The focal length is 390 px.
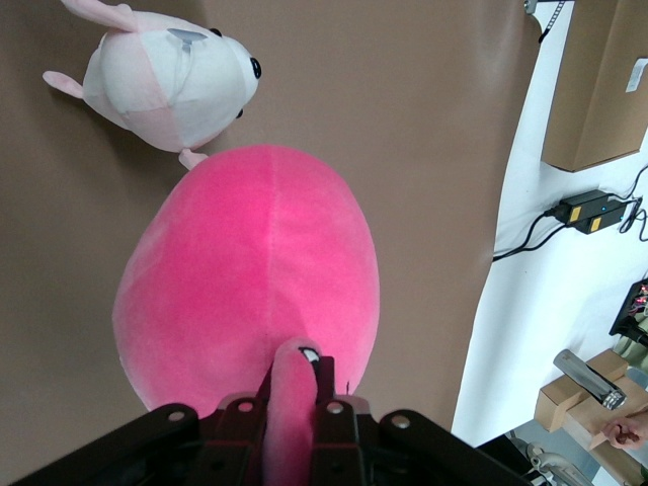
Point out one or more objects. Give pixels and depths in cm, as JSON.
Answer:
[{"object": "stalk", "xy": [295, 385], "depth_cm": 12.0}]

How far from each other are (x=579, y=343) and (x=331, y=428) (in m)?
1.28

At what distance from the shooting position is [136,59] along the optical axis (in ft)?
0.84

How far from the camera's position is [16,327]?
45.4cm

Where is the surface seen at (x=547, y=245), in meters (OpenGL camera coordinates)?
(0.467, 0.004, -0.828)

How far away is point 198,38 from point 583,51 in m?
0.58

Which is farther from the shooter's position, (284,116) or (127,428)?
(284,116)

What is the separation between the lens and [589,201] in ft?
2.58

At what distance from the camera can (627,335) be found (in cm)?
119.1

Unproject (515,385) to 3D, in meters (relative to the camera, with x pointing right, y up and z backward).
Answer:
(0.529, -0.387, -1.093)

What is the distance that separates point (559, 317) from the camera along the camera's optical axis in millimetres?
1004

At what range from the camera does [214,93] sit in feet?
0.92

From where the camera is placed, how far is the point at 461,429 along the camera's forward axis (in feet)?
3.57

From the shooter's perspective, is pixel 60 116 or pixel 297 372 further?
pixel 60 116

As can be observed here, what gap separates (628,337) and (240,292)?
1430 mm

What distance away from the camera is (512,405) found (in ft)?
3.77

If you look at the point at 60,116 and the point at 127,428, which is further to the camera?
the point at 60,116

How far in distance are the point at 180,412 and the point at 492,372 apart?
3.402 ft
